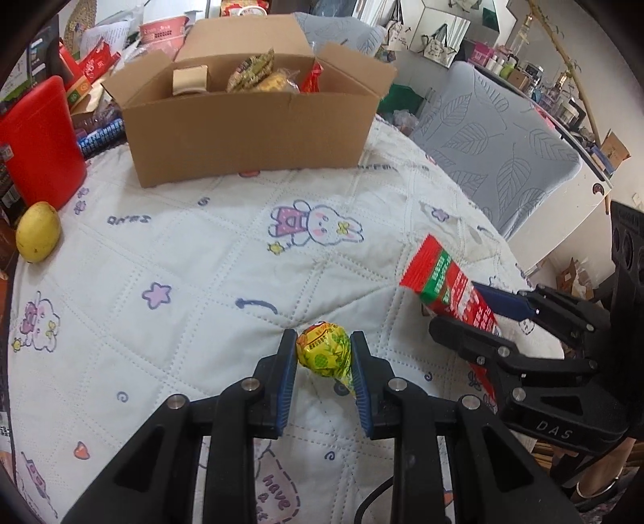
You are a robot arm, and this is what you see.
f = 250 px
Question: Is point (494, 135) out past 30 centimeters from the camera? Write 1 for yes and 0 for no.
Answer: 1

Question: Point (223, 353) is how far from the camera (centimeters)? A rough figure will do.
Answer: Around 13 centimeters.

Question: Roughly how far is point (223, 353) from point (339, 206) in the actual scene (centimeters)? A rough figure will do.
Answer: Around 16 centimeters.

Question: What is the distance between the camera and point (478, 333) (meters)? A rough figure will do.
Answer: Around 0.11 meters.

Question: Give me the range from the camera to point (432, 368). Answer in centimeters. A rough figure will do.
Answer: Around 16 centimeters.

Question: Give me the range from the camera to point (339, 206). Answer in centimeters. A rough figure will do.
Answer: Around 22 centimeters.

